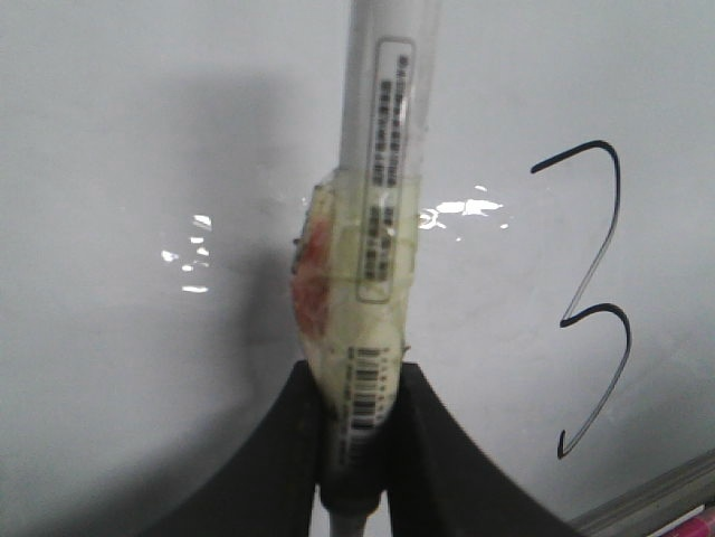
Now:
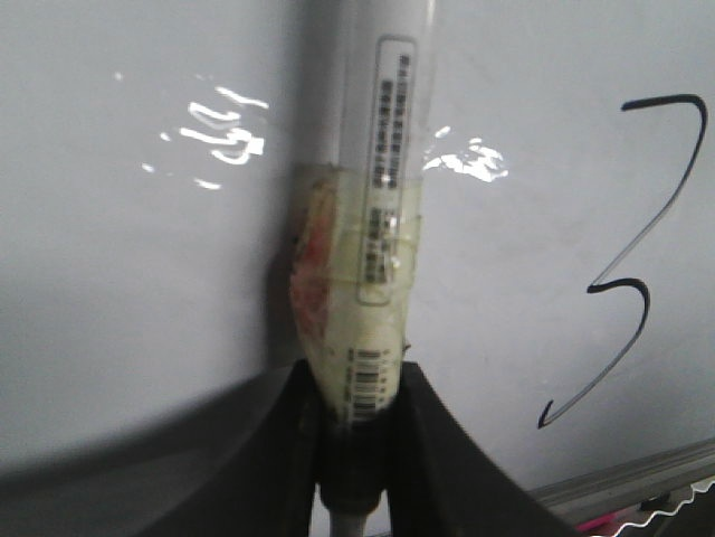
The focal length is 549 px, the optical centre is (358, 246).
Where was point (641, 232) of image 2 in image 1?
[593, 262]
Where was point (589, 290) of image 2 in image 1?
[562, 324]
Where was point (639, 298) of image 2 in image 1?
[615, 319]
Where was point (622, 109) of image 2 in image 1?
[533, 171]
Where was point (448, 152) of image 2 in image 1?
hidden
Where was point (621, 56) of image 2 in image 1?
[516, 134]
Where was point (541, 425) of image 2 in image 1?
[561, 455]
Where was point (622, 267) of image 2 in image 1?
[587, 297]
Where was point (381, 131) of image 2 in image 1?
moved
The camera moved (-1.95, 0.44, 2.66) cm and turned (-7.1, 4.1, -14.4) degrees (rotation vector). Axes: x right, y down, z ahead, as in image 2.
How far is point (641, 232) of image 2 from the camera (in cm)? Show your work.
In image 1: (593, 262)
Lens distortion: small
With the camera's turn undone = (593, 262) rotated by (7.1, -4.1, 14.4) degrees = (545, 247)
Shift in x = 545 − 641 = -96 px
Pixels from centre = 545 − 358 = 187 px
Depth = (focal length × move right − pixels from centre × move ahead) / shift = (549 × (-1.95) − 187 × 2.66) / (-96) = (-1070.55 − 497.42) / (-96) = -1567.97 / (-96) = 16.3 cm
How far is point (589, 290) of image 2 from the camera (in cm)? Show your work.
In image 1: (562, 324)
Lens distortion: small
With the camera's turn undone = (562, 324) rotated by (7.1, -4.1, 14.4) degrees = (500, 297)
Shift in x = 500 − 589 = -89 px
Pixels from centre = 500 − 358 = 142 px
Depth = (focal length × move right − pixels from centre × move ahead) / shift = (549 × (-1.95) − 142 × 2.66) / (-89) = (-1070.55 − 377.72) / (-89) = -1448.27 / (-89) = 16.3 cm
